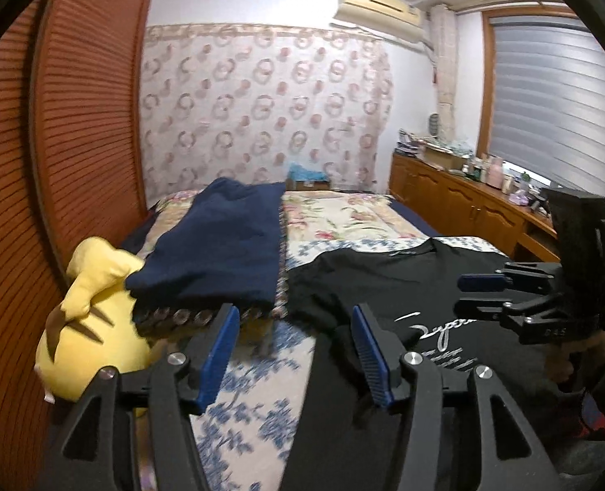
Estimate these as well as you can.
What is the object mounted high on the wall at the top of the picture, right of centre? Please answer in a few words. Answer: An air conditioner
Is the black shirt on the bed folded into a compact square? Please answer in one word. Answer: No
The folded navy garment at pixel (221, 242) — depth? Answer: 0.28 m
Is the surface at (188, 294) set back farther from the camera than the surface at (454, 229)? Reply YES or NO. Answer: NO
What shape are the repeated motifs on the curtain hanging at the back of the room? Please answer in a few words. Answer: Rings or circles
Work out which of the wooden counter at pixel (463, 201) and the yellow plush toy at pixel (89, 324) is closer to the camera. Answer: The yellow plush toy
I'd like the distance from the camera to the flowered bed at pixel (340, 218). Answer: 1.27 m
